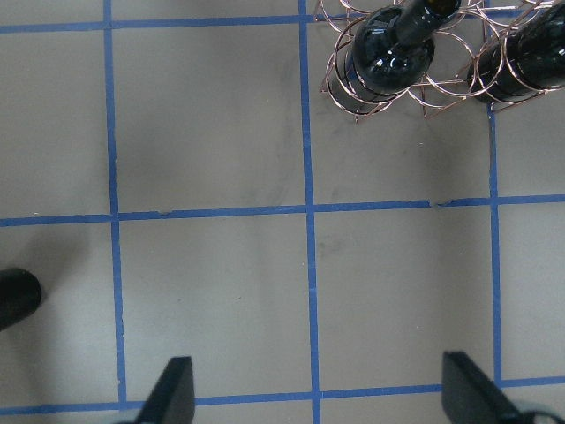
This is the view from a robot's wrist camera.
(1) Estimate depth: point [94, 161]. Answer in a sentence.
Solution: Seen from the camera, point [94, 161] lies at a depth of 50.7 centimeters.
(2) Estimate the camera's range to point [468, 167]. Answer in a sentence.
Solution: As far as I can tell, point [468, 167] is 52.3 centimeters from the camera.
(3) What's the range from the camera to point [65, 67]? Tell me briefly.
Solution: Point [65, 67] appears at a camera distance of 50.3 centimeters.
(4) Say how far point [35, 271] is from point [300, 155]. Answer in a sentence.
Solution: The segment joining point [35, 271] and point [300, 155] has a length of 36.2 centimeters.
